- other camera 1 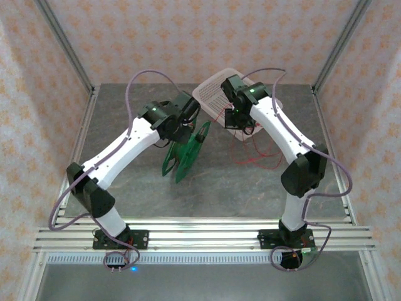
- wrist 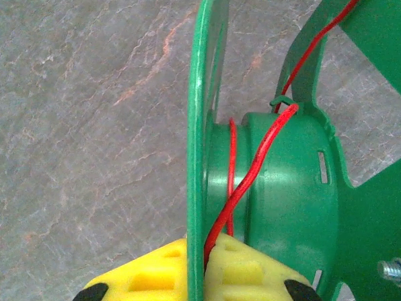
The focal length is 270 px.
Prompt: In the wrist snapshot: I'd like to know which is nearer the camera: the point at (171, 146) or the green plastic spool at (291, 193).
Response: the green plastic spool at (291, 193)

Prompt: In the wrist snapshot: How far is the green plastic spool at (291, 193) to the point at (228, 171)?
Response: 31 millimetres

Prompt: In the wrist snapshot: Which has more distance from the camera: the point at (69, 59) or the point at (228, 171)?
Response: the point at (69, 59)

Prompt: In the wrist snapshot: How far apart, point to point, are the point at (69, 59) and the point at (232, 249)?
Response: 364 millimetres

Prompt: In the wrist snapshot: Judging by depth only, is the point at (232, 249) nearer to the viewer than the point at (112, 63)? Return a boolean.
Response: true

